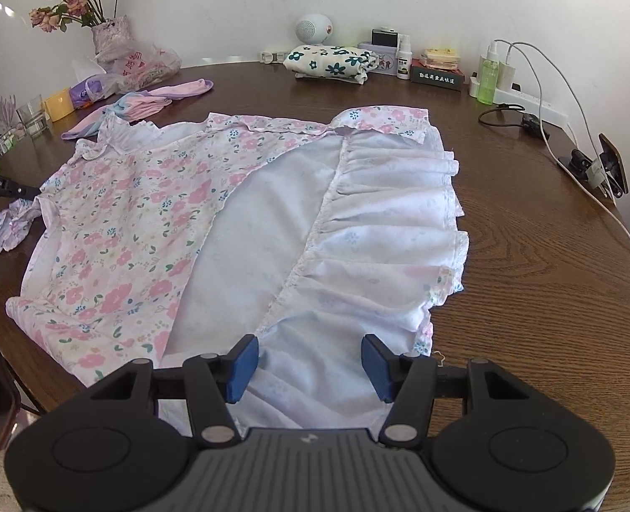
**Can you tell how far the folded flower-print cloth near 332,63 is from the camera? Round it. Answer in a sentence.**
I'd estimate 0.46 metres.

**Could you check if pixel 341,291 is closer to the camera than 0.4 metres? Write 1 for yes and 0 for no.**
1

**is pixel 147,156 further away than 0.6 metres from cam
Write 1 for yes and 0 for no.**
0

